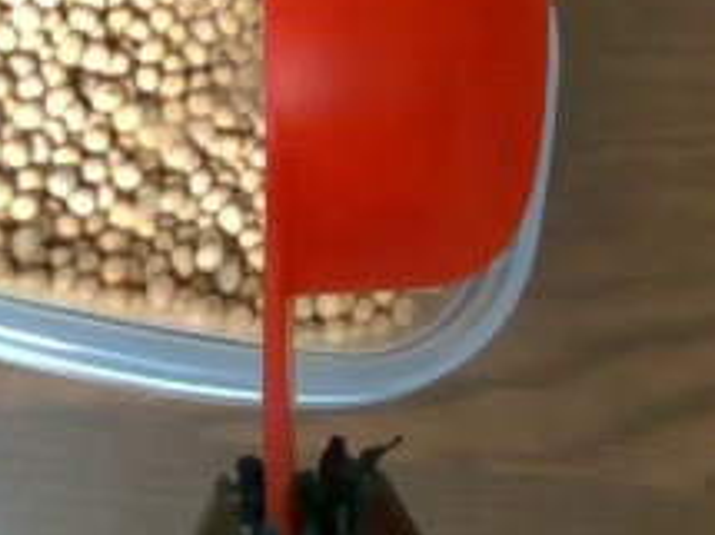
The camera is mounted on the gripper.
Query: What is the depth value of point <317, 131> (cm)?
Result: Close to 10.2 cm.
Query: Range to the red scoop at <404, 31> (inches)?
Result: 4.0 in from the camera.
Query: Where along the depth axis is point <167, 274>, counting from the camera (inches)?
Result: That's 9.2 in.
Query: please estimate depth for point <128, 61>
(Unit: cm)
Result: Point <128, 61> sits about 23.3 cm away.
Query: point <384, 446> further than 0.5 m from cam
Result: nope
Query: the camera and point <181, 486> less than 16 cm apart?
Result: nope
